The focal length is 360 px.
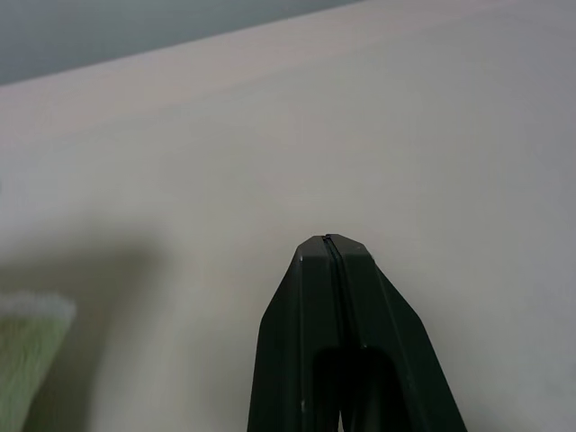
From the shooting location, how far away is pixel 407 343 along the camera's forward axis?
0.06 metres

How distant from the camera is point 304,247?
81 mm

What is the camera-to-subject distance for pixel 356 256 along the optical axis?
74mm

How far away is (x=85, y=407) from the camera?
11.9 cm

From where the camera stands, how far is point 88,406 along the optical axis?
0.12 meters

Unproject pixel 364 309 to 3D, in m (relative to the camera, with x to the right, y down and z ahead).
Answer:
(0.014, 0.017, 0.064)

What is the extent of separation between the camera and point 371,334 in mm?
60

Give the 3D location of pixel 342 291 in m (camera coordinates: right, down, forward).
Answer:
(0.010, 0.014, 0.068)

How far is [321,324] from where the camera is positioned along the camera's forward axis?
0.200 ft

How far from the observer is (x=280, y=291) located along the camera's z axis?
2.99 inches

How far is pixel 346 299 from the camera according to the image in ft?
0.22

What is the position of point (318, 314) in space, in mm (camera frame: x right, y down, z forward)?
(5, 17, 62)
